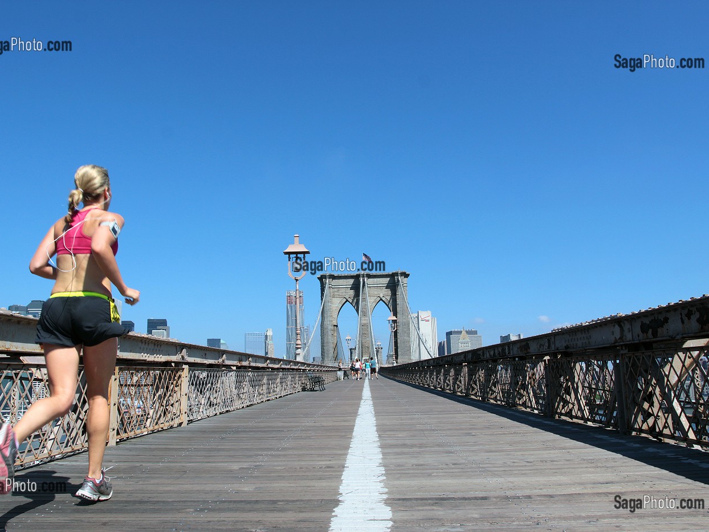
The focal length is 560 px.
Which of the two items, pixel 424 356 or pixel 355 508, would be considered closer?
pixel 355 508

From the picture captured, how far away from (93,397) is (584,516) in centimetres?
260

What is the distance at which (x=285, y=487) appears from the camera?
357cm

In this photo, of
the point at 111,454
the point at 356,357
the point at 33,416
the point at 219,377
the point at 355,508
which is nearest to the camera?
the point at 33,416

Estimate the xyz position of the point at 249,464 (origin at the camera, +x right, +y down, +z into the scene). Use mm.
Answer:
(-836, 1576, 4459)

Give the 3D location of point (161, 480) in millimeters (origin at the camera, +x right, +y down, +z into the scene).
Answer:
(-1319, 1465, 3821)

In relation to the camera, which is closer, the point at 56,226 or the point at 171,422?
the point at 56,226

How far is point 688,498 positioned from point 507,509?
101cm

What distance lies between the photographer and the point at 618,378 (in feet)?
19.2

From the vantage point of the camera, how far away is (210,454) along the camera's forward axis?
5.03 m

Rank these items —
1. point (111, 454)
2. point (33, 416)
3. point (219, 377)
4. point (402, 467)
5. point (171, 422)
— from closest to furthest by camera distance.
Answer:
1. point (33, 416)
2. point (402, 467)
3. point (111, 454)
4. point (171, 422)
5. point (219, 377)

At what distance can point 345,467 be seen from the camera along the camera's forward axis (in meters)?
4.18

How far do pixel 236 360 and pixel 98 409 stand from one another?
9.44m

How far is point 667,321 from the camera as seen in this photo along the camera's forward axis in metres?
5.04

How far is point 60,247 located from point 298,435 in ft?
13.3

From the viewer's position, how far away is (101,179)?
3155 millimetres

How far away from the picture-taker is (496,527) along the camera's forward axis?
2635mm

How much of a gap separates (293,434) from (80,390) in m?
2.46

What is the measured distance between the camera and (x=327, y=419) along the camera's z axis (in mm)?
8250

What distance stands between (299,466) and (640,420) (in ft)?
11.5

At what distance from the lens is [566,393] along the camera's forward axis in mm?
7486

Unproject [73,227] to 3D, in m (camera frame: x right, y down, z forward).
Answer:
(-1.49, -0.20, 2.95)

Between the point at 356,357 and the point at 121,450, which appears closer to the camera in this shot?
the point at 121,450
